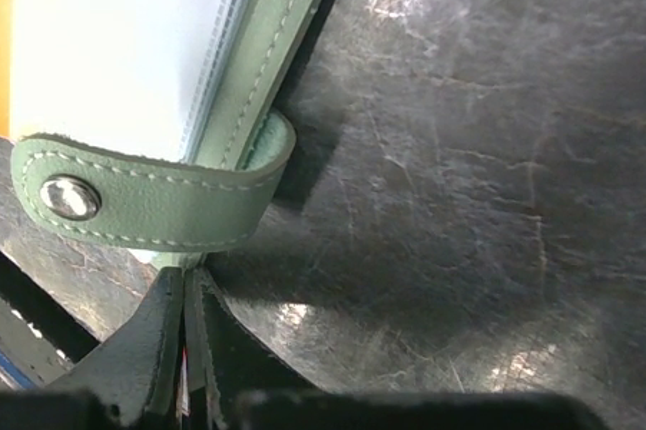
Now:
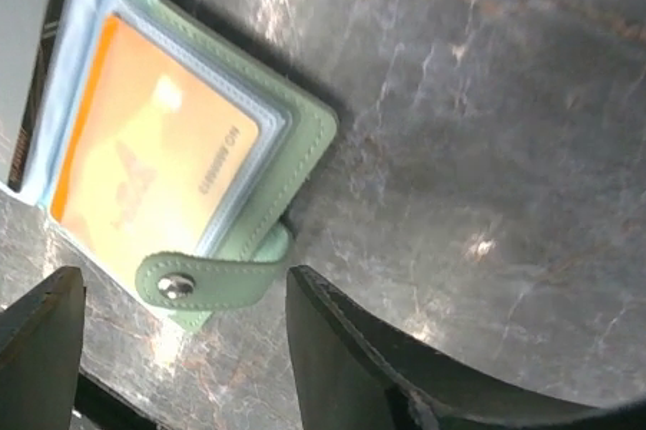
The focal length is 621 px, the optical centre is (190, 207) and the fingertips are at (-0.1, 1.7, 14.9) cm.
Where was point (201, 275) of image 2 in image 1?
[108, 183]
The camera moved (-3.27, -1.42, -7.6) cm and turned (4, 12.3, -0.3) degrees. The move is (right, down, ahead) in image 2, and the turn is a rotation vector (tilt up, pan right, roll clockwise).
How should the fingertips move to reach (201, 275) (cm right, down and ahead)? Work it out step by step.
In image 1: (108, 183)
Lens distortion: small
Without the rotation = (108, 183) rotated by (-4, -12.3, 0.3) degrees = (-34, 226)
Shift in x = -34 − 201 = -235 px
Pixels from centre = -34 − 190 = -224 px
Depth = (focal length × move right − pixels from centre × move ahead) / shift = (621 × (-3.27) − (-224) × (-7.6)) / (-235) = (-2030.67 − 1702.4) / (-235) = -3733.07 / (-235) = 15.9 cm
Right of the camera = (x − centre x) × depth / focal length = (201 − 190) × 15.9 / 621 = 0.3 cm
Down from the camera = (y − centre y) × depth / focal length = (275 − 207) × 15.9 / 621 = 1.7 cm
Offset = (right, down, depth) − fingertips = (0.3, 1.7, 15.9) − (-0.1, 1.7, 14.9) = (0.4, 0.0, 1.0) cm
Between the fingers? maybe
